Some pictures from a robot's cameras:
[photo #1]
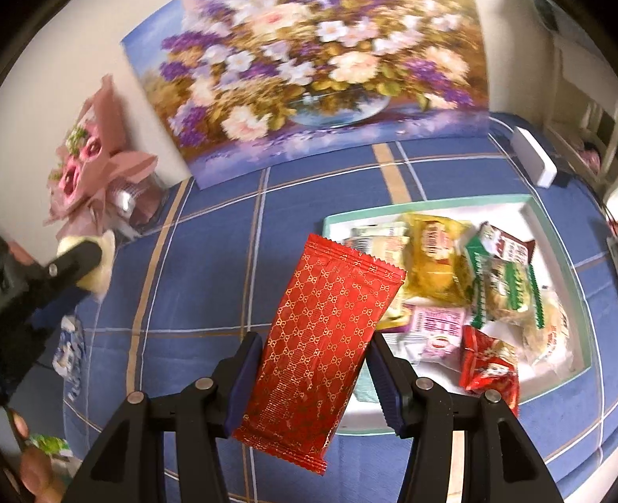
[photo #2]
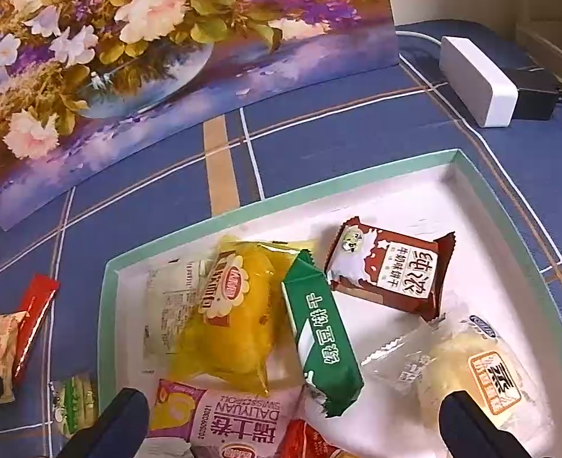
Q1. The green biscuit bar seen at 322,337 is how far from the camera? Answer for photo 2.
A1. Estimated at 0.169 m.

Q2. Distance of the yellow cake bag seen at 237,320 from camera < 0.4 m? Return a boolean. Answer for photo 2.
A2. true

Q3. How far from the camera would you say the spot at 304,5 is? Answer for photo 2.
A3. It's about 0.316 m away.

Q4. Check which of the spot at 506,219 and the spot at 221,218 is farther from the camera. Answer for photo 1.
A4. That would be the spot at 221,218.

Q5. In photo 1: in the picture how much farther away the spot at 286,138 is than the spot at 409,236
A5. I'd say 0.155 m.

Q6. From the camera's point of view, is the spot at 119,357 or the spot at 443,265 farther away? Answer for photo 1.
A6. It's the spot at 119,357.

